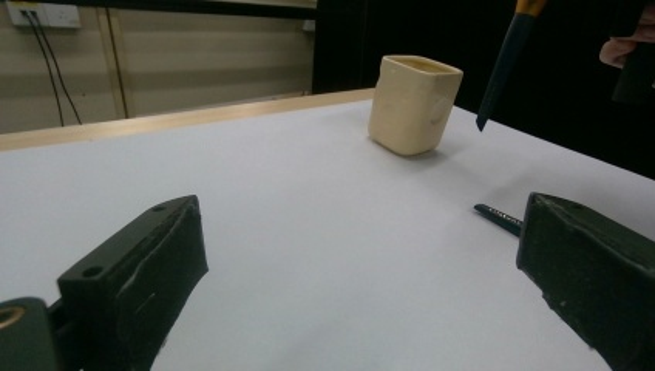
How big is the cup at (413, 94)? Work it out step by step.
Physical span ≈ 13.7 cm
Endpoints: (394, 152), (426, 57)
Span in pixels = √((426 − 394)² + (152 − 57)²) = 100 px
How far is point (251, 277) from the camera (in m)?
0.232
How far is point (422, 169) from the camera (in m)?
0.411
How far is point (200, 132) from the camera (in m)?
0.408
